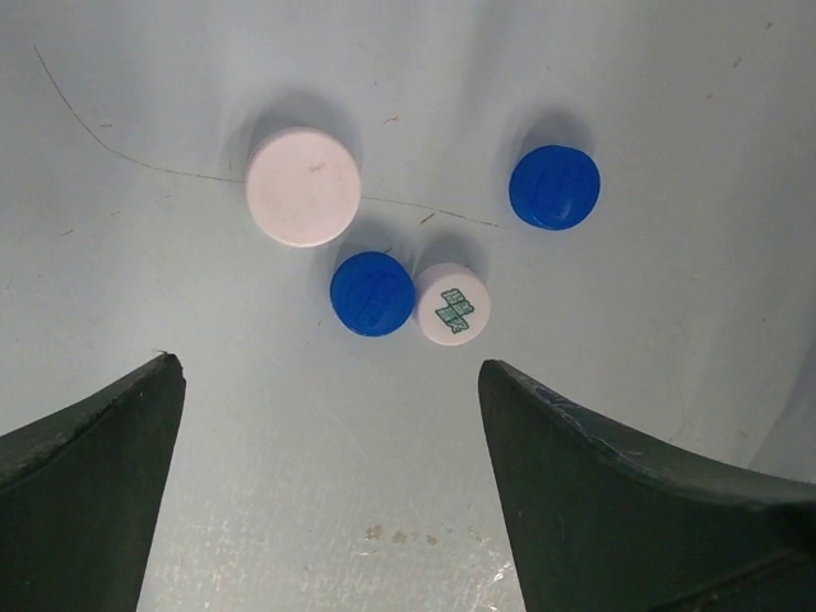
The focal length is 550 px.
To slide the blue cap at [555, 188] to the nearest side edge of the photo, which way should it move, left or right?
=> right
From the viewpoint of someone standing in front of the camera but facing toward the lens, on which side, right or left, does the white cap at [302, 179] sit relative to the blue cap at [555, 188]?
=> right
